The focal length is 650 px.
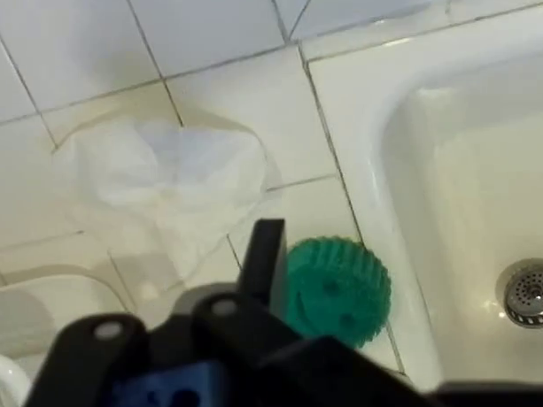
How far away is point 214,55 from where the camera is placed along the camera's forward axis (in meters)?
0.489

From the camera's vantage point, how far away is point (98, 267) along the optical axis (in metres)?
0.599

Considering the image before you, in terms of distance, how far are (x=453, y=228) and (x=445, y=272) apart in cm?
5.4

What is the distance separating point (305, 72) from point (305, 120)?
0.038 m

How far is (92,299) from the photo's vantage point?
605 millimetres

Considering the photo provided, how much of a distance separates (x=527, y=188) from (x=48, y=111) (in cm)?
48.8

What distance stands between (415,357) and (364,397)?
1.707 feet

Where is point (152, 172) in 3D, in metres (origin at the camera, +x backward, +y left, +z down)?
(-0.528, 0.093, -0.026)

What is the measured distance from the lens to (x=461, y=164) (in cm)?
68.9

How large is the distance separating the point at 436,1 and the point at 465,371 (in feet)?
1.622

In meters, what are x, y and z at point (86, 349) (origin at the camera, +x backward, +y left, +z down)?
(-0.108, 0.029, 0.023)

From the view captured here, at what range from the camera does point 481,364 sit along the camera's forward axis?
773 millimetres

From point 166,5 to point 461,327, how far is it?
1.683 ft

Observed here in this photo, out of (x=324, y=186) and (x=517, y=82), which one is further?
(x=517, y=82)

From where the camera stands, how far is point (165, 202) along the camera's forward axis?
544 mm

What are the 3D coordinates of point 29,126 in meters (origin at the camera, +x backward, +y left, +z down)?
(-0.549, 0.194, -0.064)

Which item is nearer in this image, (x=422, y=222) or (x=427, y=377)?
(x=427, y=377)

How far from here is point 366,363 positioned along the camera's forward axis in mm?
94

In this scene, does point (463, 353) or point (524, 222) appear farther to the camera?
point (463, 353)

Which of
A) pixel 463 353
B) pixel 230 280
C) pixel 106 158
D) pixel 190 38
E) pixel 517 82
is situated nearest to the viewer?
pixel 190 38

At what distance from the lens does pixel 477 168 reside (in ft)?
2.259

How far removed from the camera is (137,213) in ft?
1.826

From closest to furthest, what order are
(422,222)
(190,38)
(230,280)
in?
(190,38)
(230,280)
(422,222)
